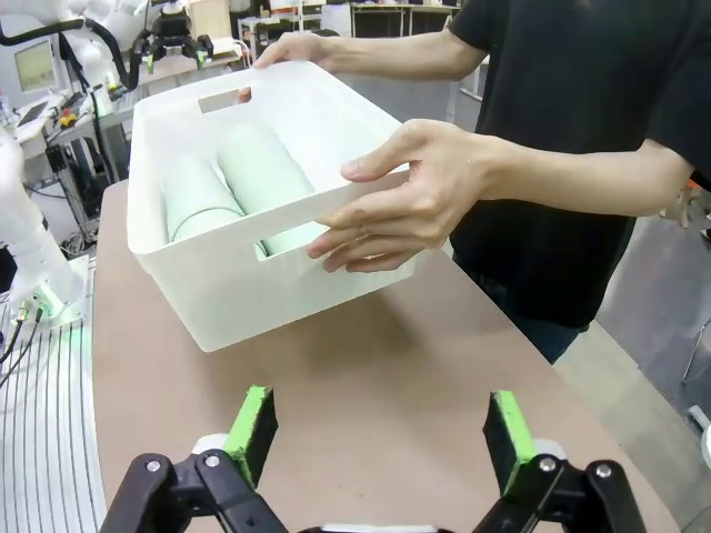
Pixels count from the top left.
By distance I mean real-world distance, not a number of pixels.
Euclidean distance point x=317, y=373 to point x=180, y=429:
7.6 in
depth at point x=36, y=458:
20.2 in
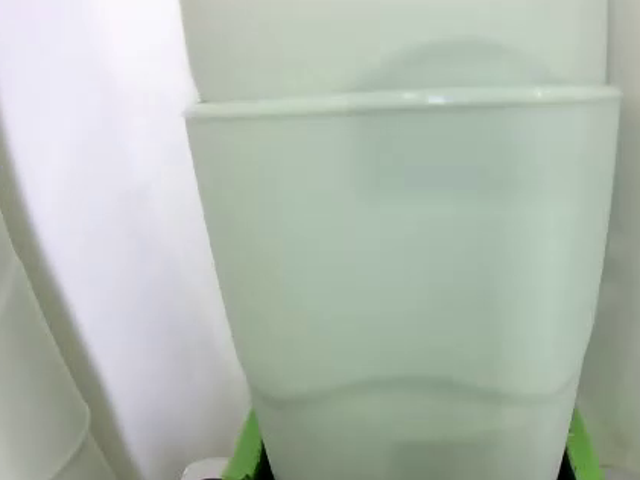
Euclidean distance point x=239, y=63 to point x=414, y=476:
2.7 in
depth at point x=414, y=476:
3.3 in
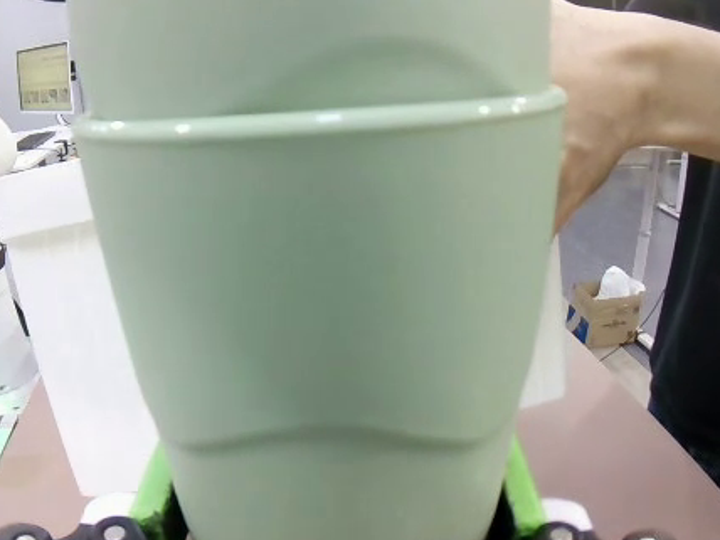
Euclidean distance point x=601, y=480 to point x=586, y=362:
7.3 in
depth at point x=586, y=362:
24.3 in
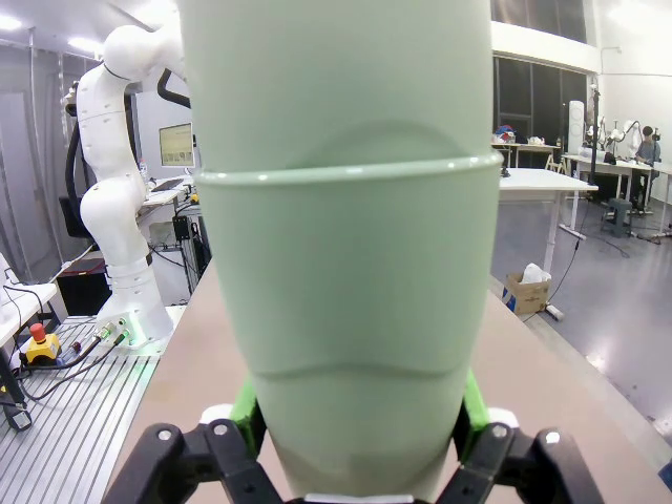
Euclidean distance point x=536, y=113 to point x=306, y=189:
273.9 in
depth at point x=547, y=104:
213.2 in
